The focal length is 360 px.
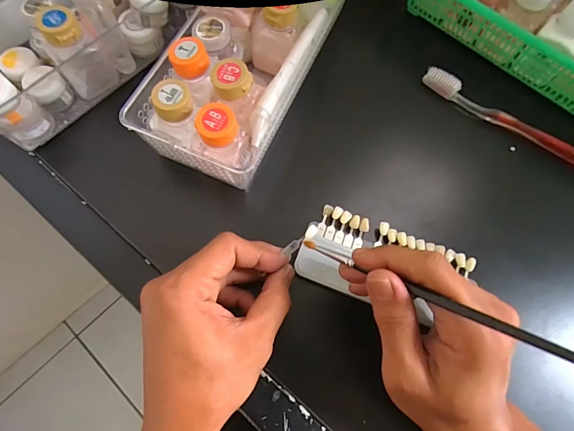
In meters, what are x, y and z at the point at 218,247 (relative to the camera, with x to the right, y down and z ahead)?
(-0.044, 0.020, 0.232)

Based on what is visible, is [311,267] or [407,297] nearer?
[407,297]

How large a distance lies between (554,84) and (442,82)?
0.11 m

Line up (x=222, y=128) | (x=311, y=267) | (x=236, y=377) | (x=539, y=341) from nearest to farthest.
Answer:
(x=539, y=341), (x=236, y=377), (x=222, y=128), (x=311, y=267)

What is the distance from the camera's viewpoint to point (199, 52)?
28.3 cm

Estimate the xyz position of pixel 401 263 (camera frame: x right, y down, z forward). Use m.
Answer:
(0.065, 0.027, 0.206)

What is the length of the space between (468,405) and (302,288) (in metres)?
0.16

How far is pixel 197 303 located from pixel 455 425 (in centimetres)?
16.5

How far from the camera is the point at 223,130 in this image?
262 millimetres

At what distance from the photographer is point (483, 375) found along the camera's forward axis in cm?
19.2

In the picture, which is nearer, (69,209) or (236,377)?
(236,377)

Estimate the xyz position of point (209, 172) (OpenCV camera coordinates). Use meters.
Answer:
(-0.069, -0.038, 0.317)

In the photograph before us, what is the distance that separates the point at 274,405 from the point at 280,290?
88mm

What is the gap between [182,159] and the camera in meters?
0.31

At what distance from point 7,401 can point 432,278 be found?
1.09 m

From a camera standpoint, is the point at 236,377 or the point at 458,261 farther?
the point at 458,261

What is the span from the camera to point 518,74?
1.228ft

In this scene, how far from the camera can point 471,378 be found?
0.632 ft

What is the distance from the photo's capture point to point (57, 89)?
0.32m

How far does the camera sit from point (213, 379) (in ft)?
0.69

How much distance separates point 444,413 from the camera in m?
0.20

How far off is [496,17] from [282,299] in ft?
1.09

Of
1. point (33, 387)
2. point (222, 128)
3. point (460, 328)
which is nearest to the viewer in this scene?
point (460, 328)
